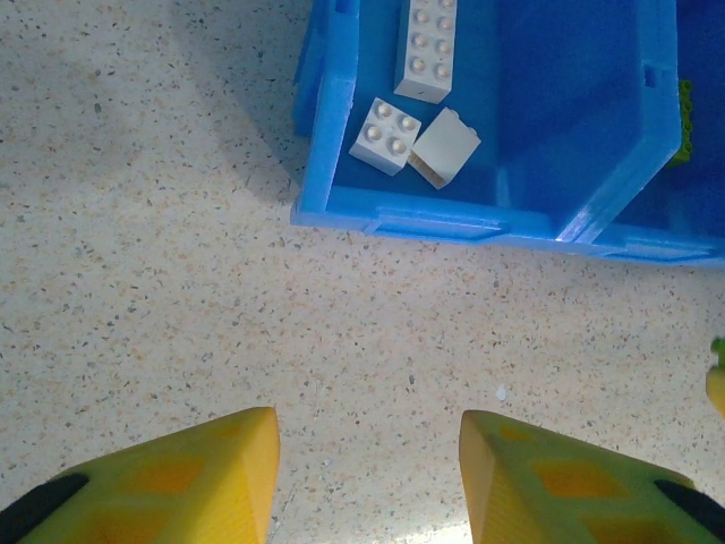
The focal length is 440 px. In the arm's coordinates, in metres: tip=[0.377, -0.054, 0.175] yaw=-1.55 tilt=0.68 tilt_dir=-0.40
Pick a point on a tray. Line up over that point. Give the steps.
Tray: at (397, 217)
Going straight down, the gripper lands at: (279, 371)
Offset right in the image ~ 0.049 m
Offset up in the image ~ 0.078 m
Image right, in the arm's axes = (cos(yaw), sin(yaw)) = (cos(-1.55), sin(-1.55)) = (0.021, -1.000)
Image up, in the arm's axes = (-sin(yaw), cos(yaw)) = (1.000, 0.021)
Move = offset right * image right + offset up * image up = 0.049 * (0.021, -1.000) + 0.078 * (1.000, 0.021) = (0.079, -0.047) m
New position = tip + move = (0.377, -0.054) + (0.079, -0.047) = (0.456, -0.101) m
Length of the move = sqrt(0.079**2 + (-0.047)**2) = 0.092 m
Lined up to begin with (within 0.02 m)? 0.092 >= 0.02, so no
